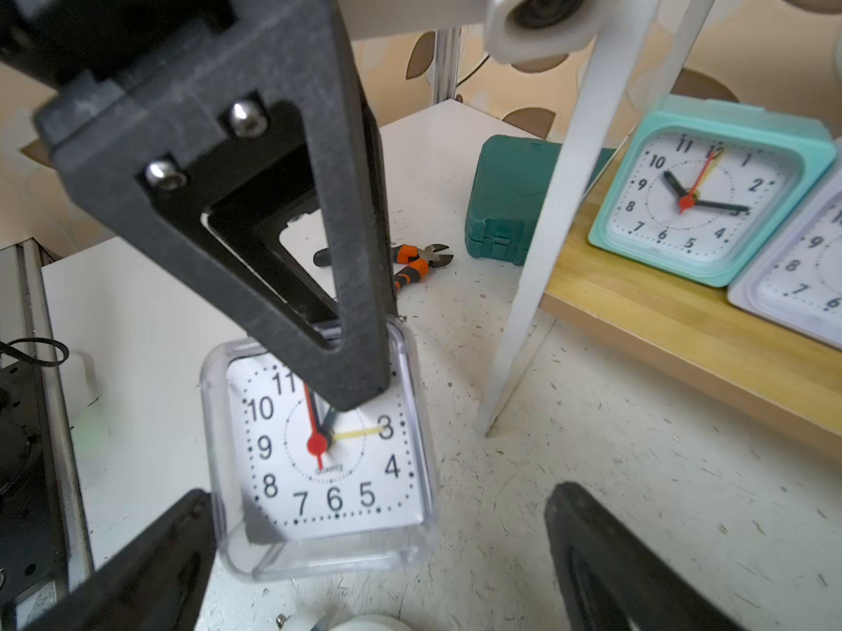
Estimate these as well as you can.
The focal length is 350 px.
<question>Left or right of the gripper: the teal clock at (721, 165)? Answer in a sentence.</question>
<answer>The side of the gripper that the teal clock at (721, 165) is on is the right.</answer>
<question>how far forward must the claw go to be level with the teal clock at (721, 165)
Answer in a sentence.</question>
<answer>Measured along the approach axis, the fingertips are short of the teal clock at (721, 165) by 81 millimetres.</answer>
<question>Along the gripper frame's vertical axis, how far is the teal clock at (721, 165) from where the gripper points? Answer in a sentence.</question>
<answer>The up/down offset of the teal clock at (721, 165) from the tool axis, in the end effector's frame, is 73 millimetres up.</answer>
